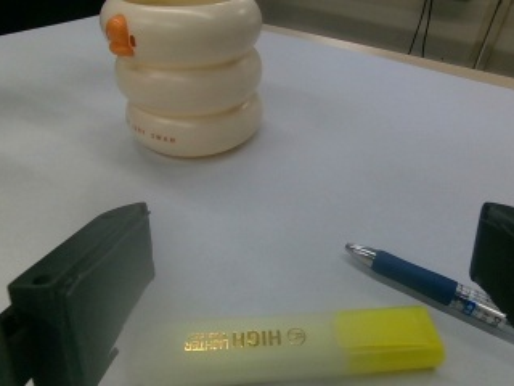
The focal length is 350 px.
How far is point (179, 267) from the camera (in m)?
0.177
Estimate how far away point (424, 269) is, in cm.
16.6
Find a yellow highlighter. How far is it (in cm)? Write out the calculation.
Position in the image: (235, 351)
Opposite edges: (132, 359), (437, 336)
Size in the image = sqrt((437 - 132)**2 + (359 - 336)**2) = 306 px
Actual size ~ 12.2 cm
Distance from the camera = focal length * actual size / size in the image = 350 * 12.2 / 306 = 14.0 cm
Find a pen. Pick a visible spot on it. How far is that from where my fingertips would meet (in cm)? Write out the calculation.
Where the fingertips would meet: pixel (306, 212), depth ~ 11.2 cm
Pen: pixel (455, 295), depth ~ 15.7 cm
Forward = object depth - fingertip depth = 15.7 - 11.2 = 4.5 cm
Right of the fingertips ~ 7.1 cm
Down from the fingertips ~ 4.0 cm
Straight-line distance = sqrt(forward**2 + right**2 + down**2) = sqrt(4.5**2 + 7.1**2 + 4.0**2) = 9.3 cm
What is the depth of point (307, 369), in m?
0.130
